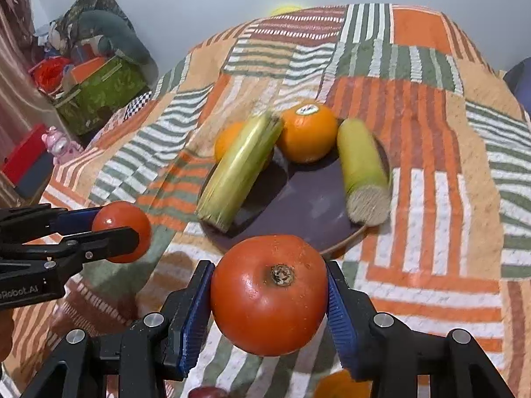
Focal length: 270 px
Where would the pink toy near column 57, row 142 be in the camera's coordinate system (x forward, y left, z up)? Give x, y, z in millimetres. [755, 755, 220]
